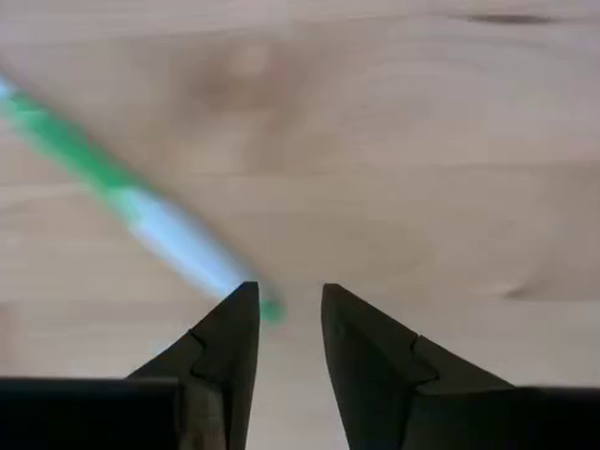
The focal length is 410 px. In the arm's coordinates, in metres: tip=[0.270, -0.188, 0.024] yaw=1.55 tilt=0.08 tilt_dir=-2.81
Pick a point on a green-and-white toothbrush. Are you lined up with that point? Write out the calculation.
Green-and-white toothbrush: pixel (170, 233)
Where the gripper would land: (283, 256)
Gap right in the picture ≈ -0.038 m
Gap up in the picture ≈ 0.010 m
Picture right, in the arm's axes = (cos(yaw), sin(yaw)) = (cos(1.55), sin(1.55)) = (0.021, 1.000)
Picture up, in the arm's axes = (-sin(yaw), cos(yaw)) = (-1.000, 0.021)
Move = gap right × picture right + gap up × picture up = -0.038 × (0.021, 1.000) + 0.010 × (-1.000, 0.021) = (-0.011, -0.038) m
Target = tip + move = (0.270, -0.188) + (-0.011, -0.038) = (0.259, -0.226) m
Distance to move = √((-0.011)² + (-0.038)²) = 0.040 m
Lined up (within 0.02 m)? 0.040 ≥ 0.02, so no
